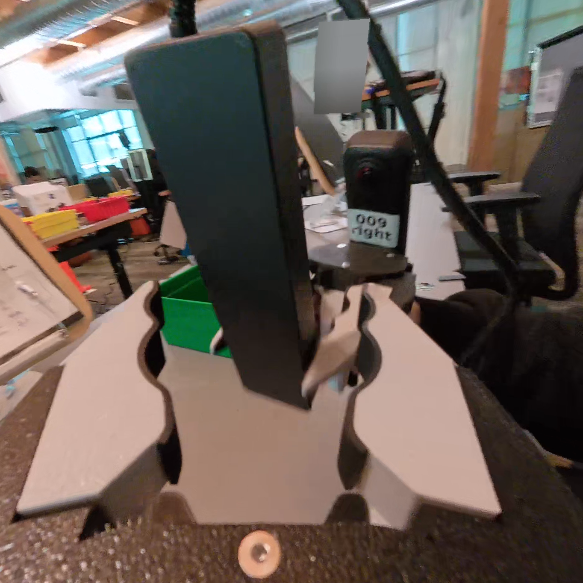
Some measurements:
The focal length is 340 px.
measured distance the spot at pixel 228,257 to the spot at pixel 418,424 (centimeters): 9.6
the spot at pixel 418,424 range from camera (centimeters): 7.5
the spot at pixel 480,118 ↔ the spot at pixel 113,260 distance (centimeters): 351.6
